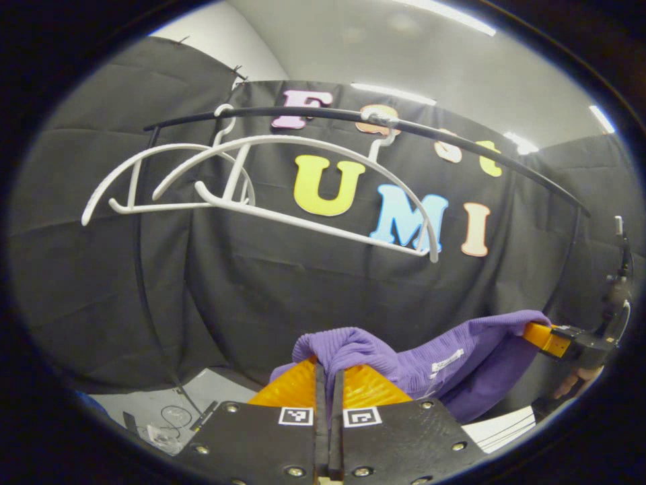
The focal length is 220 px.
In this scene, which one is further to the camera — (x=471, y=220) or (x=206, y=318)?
(x=206, y=318)

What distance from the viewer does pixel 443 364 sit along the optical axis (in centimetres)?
15.1

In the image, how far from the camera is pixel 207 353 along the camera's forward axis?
3.514ft

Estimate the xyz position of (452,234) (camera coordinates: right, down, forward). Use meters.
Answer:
(0.620, -0.047, 0.895)

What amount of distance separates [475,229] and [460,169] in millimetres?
364

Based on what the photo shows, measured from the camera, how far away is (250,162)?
3.228 ft

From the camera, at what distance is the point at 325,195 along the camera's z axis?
0.997 metres

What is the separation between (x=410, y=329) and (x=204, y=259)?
3.644 feet

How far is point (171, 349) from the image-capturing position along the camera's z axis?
84.2 centimetres

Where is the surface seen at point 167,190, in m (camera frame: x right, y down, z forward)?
(-0.758, -0.286, 0.816)

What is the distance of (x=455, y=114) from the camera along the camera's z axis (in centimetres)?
86.2

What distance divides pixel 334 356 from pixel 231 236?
96.0 centimetres

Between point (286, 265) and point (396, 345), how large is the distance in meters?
0.735

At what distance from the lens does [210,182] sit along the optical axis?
0.969 m

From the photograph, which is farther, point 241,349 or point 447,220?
point 241,349

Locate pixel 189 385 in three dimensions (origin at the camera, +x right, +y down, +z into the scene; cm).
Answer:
(-91.6, 111.1, 92.5)

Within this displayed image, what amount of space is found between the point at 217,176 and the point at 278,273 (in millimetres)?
639

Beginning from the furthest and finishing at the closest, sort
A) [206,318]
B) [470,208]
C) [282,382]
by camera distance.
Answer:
[206,318] > [470,208] > [282,382]

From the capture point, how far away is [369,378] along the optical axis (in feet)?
0.309

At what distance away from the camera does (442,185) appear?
92.6 centimetres

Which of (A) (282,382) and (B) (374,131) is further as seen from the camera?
(B) (374,131)

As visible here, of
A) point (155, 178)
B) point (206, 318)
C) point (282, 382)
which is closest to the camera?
point (282, 382)

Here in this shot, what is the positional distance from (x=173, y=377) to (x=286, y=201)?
1.406m
